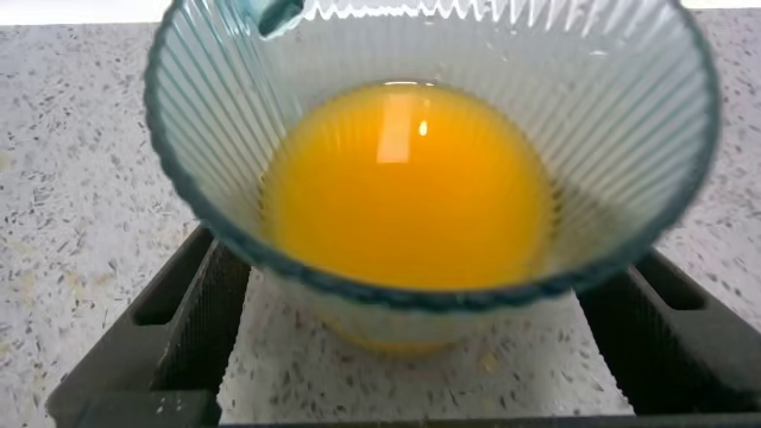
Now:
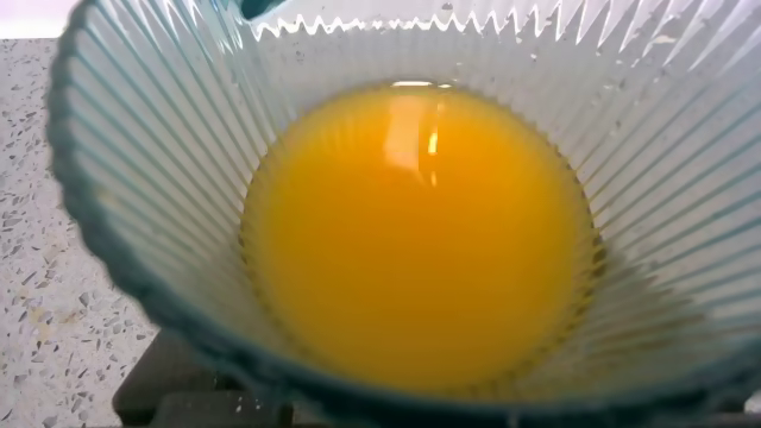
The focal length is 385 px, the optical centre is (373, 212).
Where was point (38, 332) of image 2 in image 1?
[75, 292]
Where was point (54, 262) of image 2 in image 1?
[83, 232]
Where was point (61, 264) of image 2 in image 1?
[90, 234]
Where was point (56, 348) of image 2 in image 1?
[92, 306]
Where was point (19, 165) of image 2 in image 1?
[44, 146]
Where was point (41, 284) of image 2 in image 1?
[74, 252]
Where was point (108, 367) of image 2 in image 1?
hidden
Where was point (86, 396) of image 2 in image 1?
hidden
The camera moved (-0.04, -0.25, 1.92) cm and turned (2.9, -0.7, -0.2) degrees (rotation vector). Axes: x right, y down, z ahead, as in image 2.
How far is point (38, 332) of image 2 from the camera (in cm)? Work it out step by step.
In image 1: (75, 292)
Lens distortion: small
Without the rotation = (75, 292) rotated by (-2.9, 0.7, 0.2) degrees = (79, 311)
Shift in x = 79 − 38 = 41 px
Pixels from centre = 79 − 373 = -294 px
Depth = (focal length × move right − pixels from centre × move ahead) / shift = (385 × (-0.04) − (-294) × 1.92) / 41 = (-15.4 − (-564.48)) / 41 = 549.08 / 41 = 13.4 cm
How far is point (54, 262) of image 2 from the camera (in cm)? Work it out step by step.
In image 1: (83, 232)
Lens distortion: small
Without the rotation = (83, 232) rotated by (-2.9, 0.7, 0.2) degrees = (89, 250)
Shift in x = 89 − 54 = 35 px
Pixels from centre = 89 − 373 = -284 px
Depth = (focal length × move right − pixels from centre × move ahead) / shift = (385 × (-0.04) − (-284) × 1.92) / 35 = (-15.4 − (-545.28)) / 35 = 529.88 / 35 = 15.1 cm
